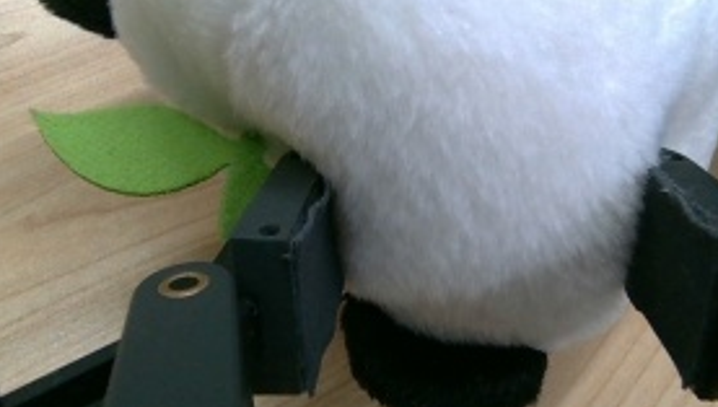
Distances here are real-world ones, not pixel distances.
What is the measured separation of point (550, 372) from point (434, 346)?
6.7cm

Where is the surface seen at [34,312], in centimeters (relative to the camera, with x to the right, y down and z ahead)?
(-7.2, 2.4, 13.7)

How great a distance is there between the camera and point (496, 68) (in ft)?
0.249

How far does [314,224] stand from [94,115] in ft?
0.361

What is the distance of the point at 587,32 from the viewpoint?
0.077 meters

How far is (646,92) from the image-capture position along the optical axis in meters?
0.080

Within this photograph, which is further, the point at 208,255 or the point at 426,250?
the point at 208,255

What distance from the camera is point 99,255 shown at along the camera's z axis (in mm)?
145

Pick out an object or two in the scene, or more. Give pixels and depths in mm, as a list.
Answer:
- green felt leaf [138, 149]: 161 mm

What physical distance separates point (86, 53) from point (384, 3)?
13.0cm

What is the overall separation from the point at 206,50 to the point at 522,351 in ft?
0.242

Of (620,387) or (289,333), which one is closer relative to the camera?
(289,333)

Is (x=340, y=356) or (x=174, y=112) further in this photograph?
(x=174, y=112)

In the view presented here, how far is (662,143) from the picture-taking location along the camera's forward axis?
0.088 meters

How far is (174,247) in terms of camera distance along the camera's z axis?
14.9cm

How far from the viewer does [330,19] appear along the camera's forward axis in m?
0.079

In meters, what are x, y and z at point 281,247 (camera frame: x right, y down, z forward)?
(-0.010, 0.006, 0.074)

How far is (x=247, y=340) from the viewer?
2.82 inches
